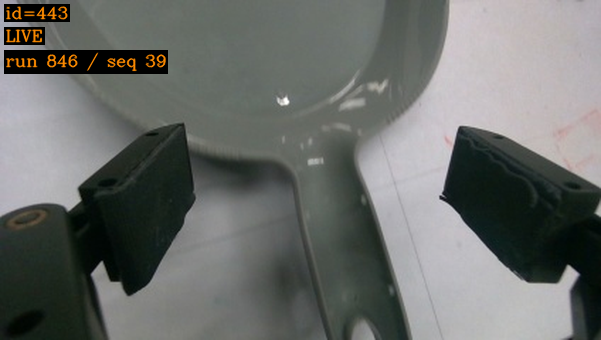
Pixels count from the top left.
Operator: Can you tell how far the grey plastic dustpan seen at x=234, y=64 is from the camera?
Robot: 0.145 m from the camera.
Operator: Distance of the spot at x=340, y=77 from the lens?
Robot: About 0.157 m from the camera.
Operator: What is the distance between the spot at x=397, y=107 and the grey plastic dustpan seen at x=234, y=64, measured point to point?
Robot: Approximately 0.085 m.
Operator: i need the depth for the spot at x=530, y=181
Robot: I'd say 0.069 m.
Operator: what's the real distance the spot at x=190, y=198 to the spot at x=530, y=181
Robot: I get 0.089 m.
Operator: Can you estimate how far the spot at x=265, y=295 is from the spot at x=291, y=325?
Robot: approx 0.017 m
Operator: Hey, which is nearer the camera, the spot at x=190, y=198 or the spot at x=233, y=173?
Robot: The spot at x=190, y=198.
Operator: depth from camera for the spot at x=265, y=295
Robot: Depth: 0.133 m.
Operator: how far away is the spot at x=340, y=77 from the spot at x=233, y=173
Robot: Roughly 0.073 m in a straight line.
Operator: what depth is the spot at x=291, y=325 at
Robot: About 0.133 m from the camera.
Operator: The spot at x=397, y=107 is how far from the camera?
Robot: The depth is 0.161 m.
